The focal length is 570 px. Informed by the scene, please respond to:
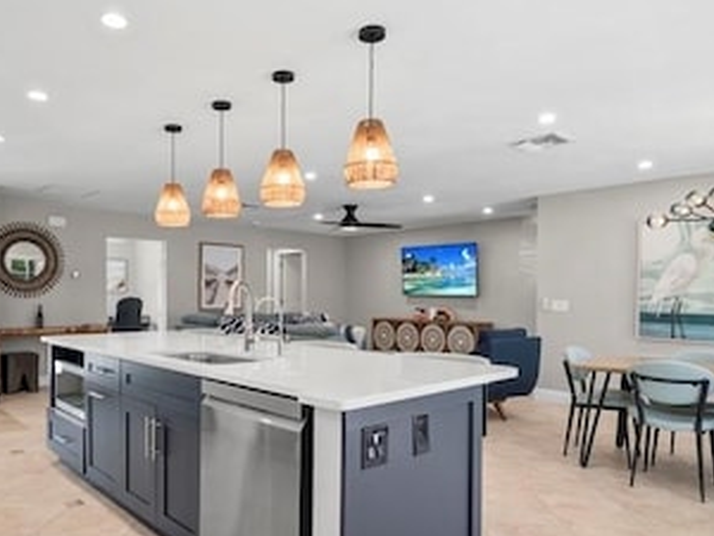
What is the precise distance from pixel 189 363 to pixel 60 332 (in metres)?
5.22

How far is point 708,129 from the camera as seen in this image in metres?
4.45

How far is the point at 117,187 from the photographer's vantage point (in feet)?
20.0

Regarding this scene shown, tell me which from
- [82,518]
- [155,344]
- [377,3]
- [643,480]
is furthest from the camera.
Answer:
[643,480]

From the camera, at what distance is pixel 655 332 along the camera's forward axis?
6237mm

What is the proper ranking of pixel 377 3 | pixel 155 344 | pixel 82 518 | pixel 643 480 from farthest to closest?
pixel 643 480 → pixel 155 344 → pixel 82 518 → pixel 377 3

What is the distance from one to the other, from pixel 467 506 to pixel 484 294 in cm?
722

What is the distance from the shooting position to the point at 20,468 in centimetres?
369

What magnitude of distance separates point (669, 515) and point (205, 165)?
4301 mm

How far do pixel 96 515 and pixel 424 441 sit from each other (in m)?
2.07

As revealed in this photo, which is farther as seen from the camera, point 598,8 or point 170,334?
point 170,334

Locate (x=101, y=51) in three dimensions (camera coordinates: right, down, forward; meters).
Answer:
(-1.29, -1.07, 2.71)

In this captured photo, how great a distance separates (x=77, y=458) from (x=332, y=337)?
10.3 ft

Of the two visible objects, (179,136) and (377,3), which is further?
(179,136)

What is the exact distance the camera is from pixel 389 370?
7.84 feet

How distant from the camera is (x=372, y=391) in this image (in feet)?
6.10

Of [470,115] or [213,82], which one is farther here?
[470,115]

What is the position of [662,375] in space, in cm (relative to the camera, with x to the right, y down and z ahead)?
(192, 70, 391)

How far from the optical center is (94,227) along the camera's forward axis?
25.0 feet

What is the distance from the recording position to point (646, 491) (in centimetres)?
383

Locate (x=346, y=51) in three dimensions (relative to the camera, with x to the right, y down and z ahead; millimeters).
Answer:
(-84, -1045, 2816)

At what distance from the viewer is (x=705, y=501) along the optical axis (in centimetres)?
368

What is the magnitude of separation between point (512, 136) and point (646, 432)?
2608 millimetres
